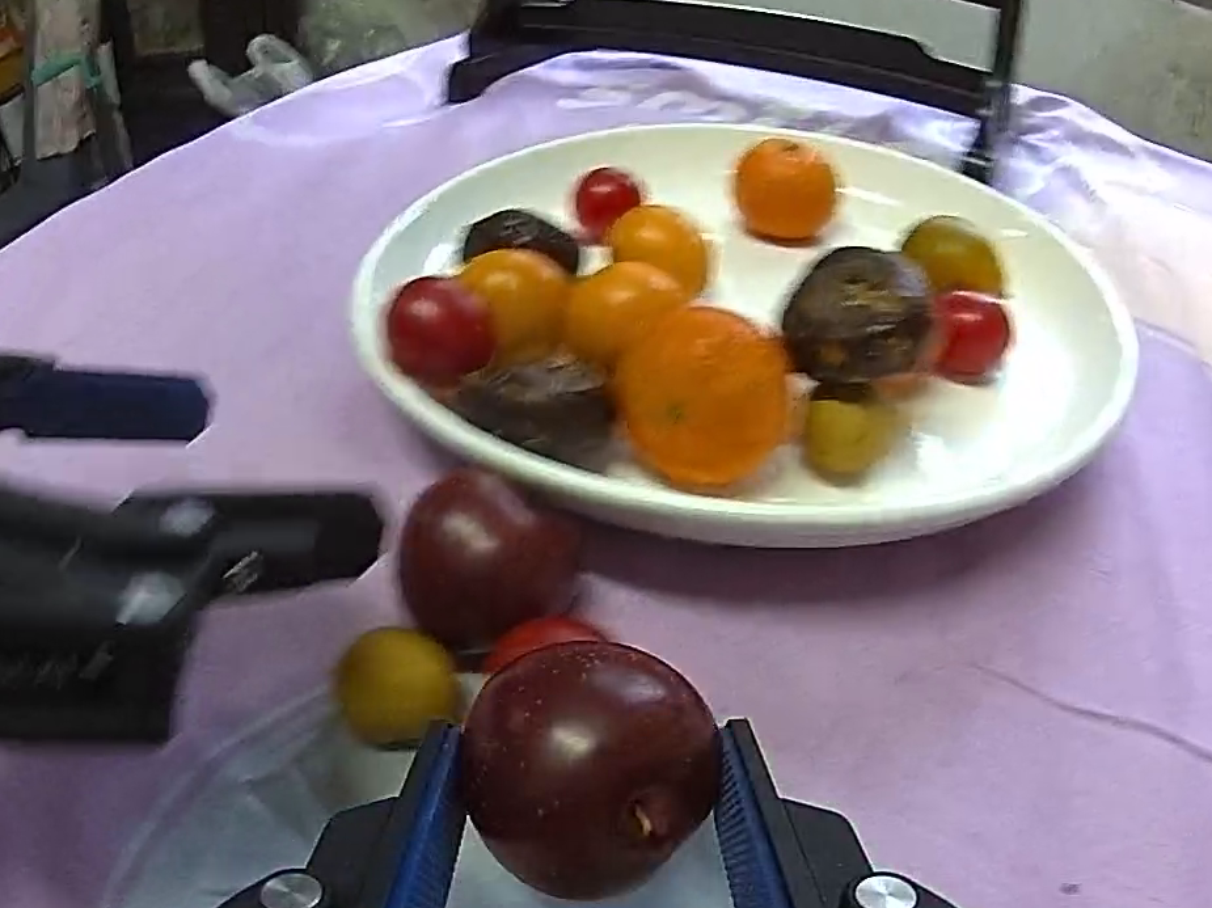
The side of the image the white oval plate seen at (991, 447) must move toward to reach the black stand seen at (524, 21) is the left.
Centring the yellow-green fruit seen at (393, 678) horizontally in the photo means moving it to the right.
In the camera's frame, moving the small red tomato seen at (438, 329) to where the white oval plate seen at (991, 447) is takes 15.7 cm to the right, 2.9 cm down and 0.8 cm forward.
